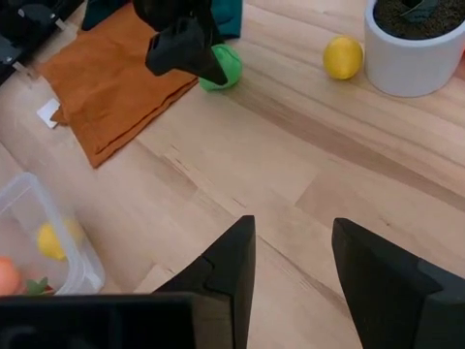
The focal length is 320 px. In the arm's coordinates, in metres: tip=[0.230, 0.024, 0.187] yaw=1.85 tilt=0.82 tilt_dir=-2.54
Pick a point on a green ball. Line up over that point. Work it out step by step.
Green ball: at (232, 64)
Going straight down, the gripper lands at: (342, 282)
Error right in the image ≈ -0.102 m
Error up in the image ≈ 0.251 m
Image right, in the arm's axes = (cos(yaw), sin(yaw)) = (cos(1.85), sin(1.85)) = (-0.276, 0.961)
Image up, in the arm's axes = (-sin(yaw), cos(yaw)) = (-0.961, -0.276)
Move = error right × image right + error up × image up = -0.102 × (-0.276, 0.961) + 0.251 × (-0.961, -0.276) = (-0.213, -0.167) m
Goal = tip + move = (0.230, 0.024) + (-0.213, -0.167) = (0.017, -0.143) m
Length of the move = √((-0.213)² + (-0.167)²) = 0.271 m
Lined up before the move (within 0.02 m)? 0.271 ≥ 0.02, so no
